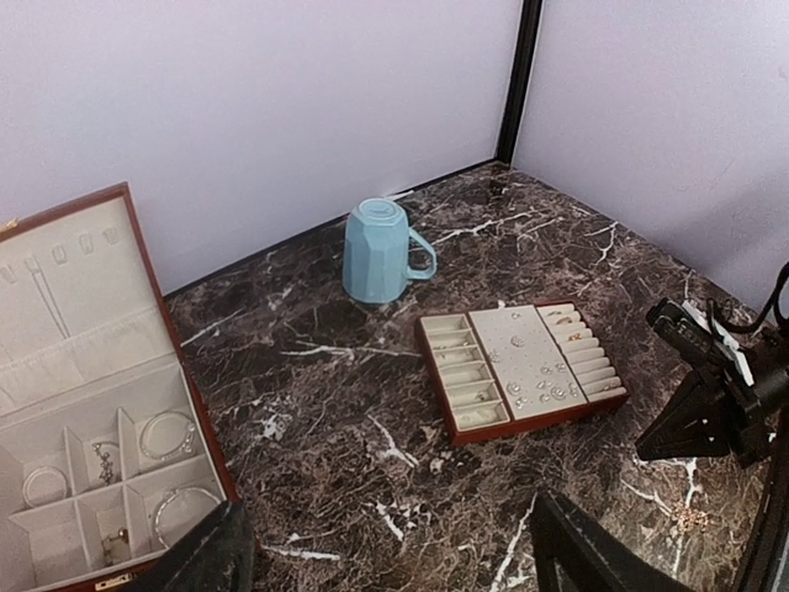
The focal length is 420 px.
Hey, can you tell me if the light-blue mug is wider than 65 millimetres? Yes
In this photo, with respect to the reddish wooden box seen at 99,308, does the light-blue mug appear left or right? Right
to bring the reddish wooden box seen at 99,308 to the light-blue mug, closer to camera or farther from camera? Farther
